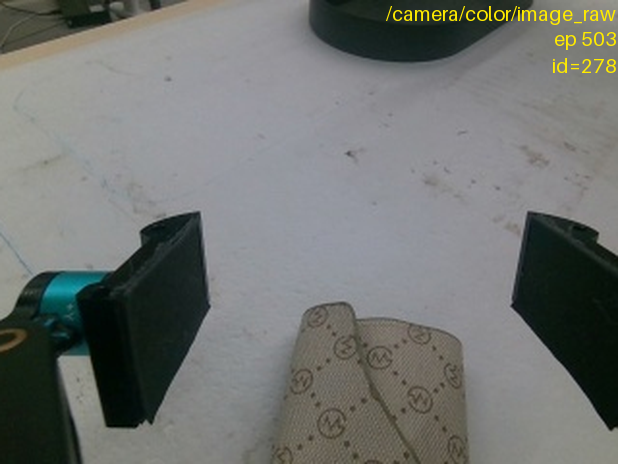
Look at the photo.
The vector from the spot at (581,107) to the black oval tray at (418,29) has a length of 0.136 meters.
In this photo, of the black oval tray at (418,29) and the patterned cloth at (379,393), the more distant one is the black oval tray.
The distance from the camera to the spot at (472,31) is 0.352 meters.
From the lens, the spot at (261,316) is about 0.180 meters away.
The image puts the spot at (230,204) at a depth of 0.226 meters.
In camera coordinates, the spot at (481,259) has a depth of 0.202 meters.
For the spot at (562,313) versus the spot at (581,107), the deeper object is the spot at (581,107).
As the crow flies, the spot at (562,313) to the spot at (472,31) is 0.337 meters.
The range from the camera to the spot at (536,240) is 0.096 meters.
